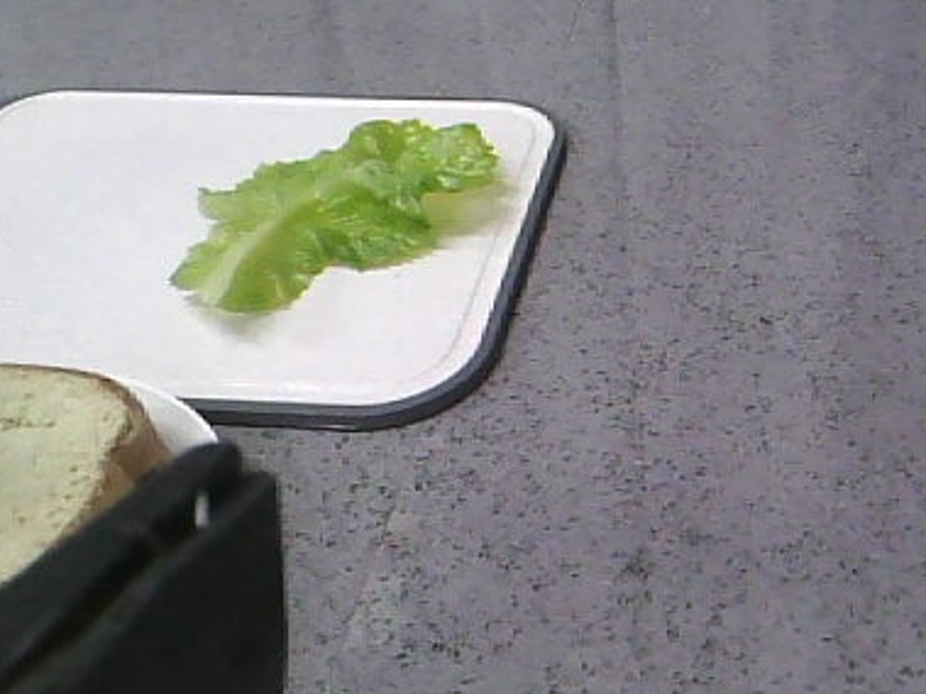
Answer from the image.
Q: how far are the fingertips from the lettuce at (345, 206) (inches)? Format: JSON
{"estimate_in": 17.0}
